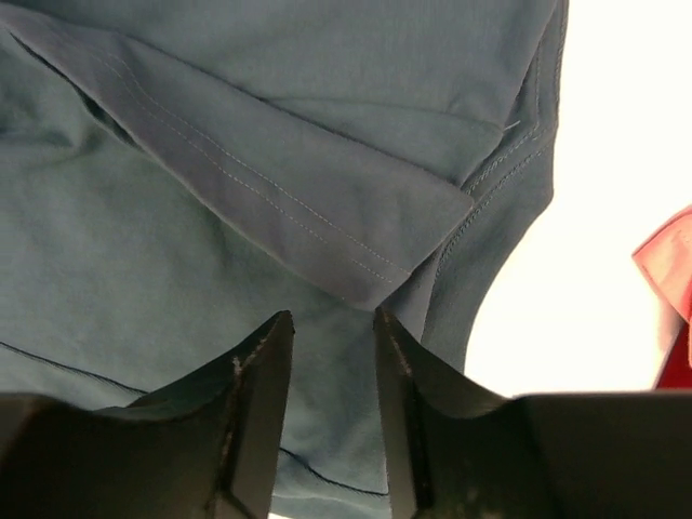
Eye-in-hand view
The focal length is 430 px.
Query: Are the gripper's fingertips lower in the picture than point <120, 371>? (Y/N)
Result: N.
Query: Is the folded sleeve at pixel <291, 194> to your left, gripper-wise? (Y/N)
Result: Y.
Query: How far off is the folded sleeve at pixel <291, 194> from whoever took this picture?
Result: About 5.9 inches from the camera.
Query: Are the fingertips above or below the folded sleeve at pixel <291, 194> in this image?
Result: The fingertips appear below the folded sleeve at pixel <291, 194> in the image.
